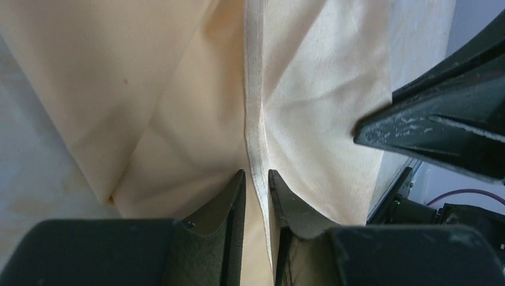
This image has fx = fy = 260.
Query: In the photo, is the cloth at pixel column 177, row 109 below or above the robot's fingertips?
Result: above
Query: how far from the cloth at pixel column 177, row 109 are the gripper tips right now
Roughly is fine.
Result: 0.06 m
